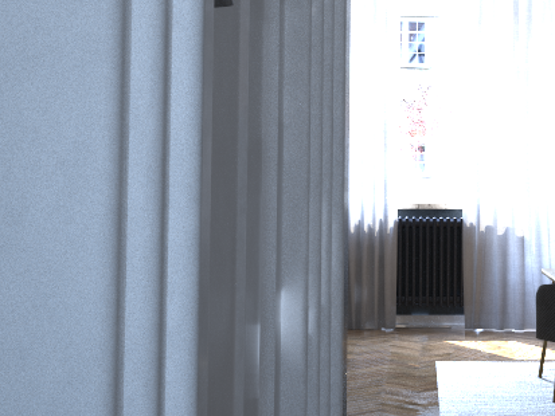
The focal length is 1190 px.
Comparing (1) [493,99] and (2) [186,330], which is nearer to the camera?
(2) [186,330]

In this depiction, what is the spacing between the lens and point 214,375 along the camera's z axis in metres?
1.13

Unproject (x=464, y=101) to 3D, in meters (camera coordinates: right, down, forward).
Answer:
(1.25, -0.71, 7.89)

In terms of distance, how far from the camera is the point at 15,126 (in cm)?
48

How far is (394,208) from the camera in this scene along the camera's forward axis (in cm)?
796

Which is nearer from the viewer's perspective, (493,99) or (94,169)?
(94,169)

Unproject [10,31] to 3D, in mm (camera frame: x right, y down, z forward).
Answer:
(-104, -70, 481)

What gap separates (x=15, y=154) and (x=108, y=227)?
1.8 inches

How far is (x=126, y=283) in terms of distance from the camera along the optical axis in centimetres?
49

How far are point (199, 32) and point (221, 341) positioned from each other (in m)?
0.69

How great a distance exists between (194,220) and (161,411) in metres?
0.08

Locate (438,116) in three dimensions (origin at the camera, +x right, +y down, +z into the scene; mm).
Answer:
(1128, -643, 8290)

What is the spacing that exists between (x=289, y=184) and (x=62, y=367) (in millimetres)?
942

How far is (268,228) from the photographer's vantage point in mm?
1362

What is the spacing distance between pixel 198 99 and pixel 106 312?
0.09m

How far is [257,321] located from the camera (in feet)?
4.41

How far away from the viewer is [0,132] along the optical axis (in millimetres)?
482

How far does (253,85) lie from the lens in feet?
4.20

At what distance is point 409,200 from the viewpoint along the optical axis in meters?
8.09

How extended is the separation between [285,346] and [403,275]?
677cm
